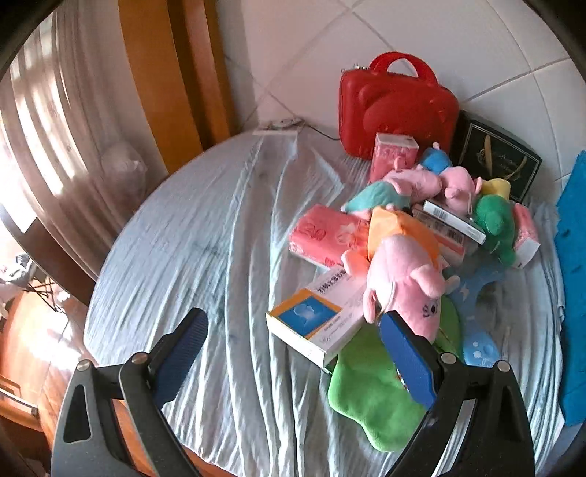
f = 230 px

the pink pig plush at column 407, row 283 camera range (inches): 6.5
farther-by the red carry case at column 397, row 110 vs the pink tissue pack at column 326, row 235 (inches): 2.8
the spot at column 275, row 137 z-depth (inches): 25.3
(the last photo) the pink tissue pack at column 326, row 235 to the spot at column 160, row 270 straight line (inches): 11.8
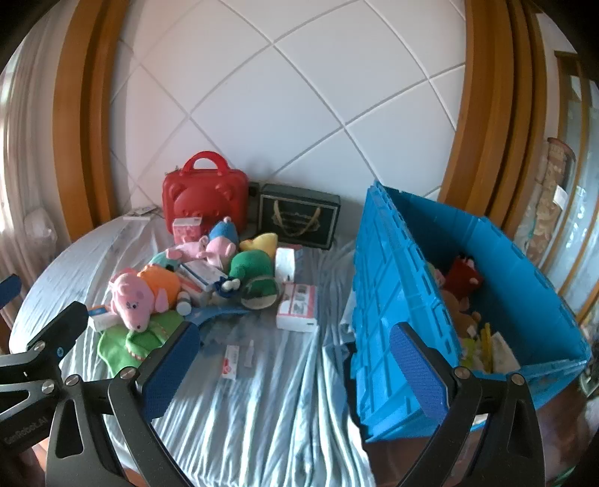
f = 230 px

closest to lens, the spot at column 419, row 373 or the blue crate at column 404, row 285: spot at column 419, row 373
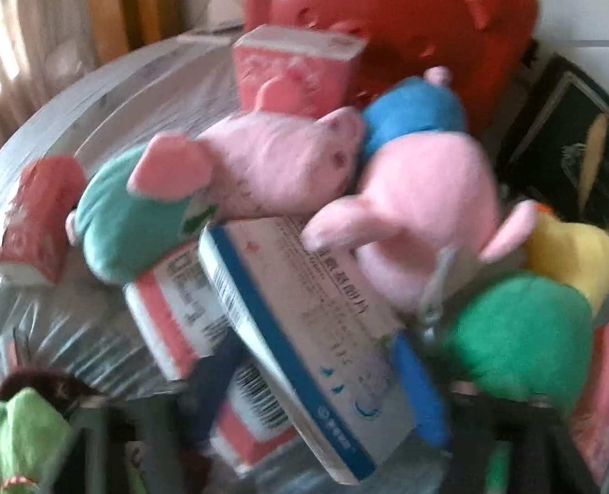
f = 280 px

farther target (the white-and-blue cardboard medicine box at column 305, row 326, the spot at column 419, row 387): white-and-blue cardboard medicine box at column 305, row 326
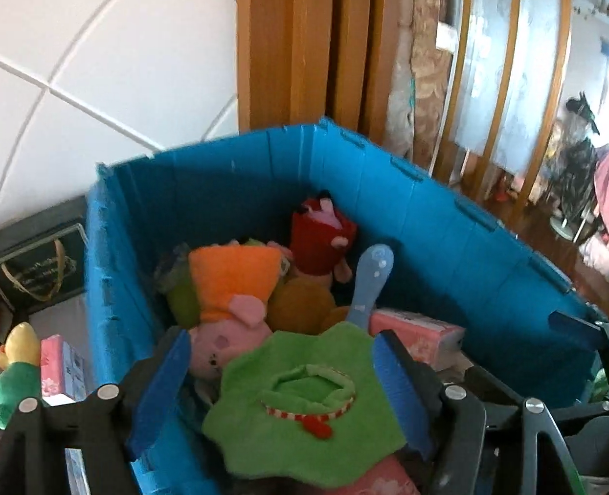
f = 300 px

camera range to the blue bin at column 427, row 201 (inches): 14.6
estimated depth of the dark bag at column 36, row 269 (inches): 16.5
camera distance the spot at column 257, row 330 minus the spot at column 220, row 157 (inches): -4.1
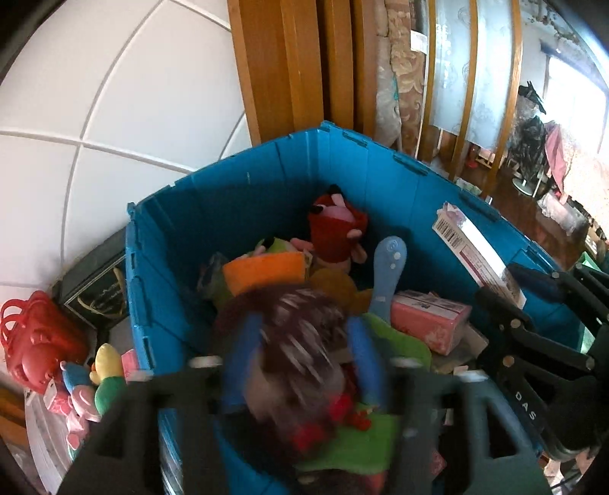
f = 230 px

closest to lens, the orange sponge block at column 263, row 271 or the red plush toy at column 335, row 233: orange sponge block
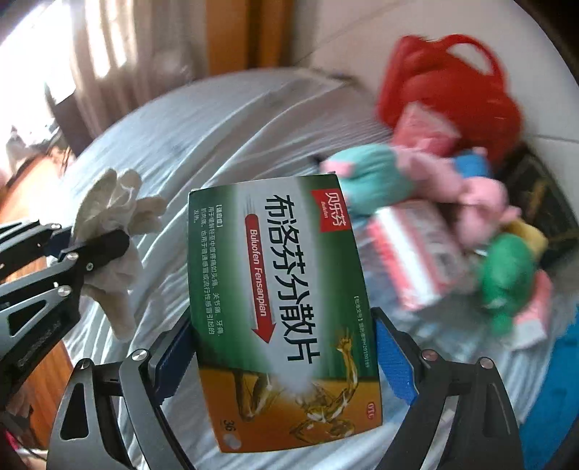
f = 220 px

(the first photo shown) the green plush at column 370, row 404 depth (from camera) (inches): 6.6
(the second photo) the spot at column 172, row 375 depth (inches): 3.1
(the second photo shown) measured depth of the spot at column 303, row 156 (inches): 31.4
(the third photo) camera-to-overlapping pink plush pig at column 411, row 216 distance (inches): 4.1
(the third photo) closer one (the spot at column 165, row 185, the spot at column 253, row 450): spot at column 253, row 450
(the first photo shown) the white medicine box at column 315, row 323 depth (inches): 8.2
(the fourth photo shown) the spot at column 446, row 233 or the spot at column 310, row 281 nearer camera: spot at column 446, row 233
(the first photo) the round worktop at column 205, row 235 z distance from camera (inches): 16.1
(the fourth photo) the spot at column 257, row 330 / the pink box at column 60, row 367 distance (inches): 12.6
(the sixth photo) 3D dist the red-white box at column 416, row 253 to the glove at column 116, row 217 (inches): 9.8
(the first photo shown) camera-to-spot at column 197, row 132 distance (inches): 27.8
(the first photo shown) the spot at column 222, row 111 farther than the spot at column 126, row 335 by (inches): 14.7
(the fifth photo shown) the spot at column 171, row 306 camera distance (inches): 9.3
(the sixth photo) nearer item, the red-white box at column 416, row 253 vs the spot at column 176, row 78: red-white box at column 416, row 253
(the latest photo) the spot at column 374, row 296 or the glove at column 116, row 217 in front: glove at column 116, row 217
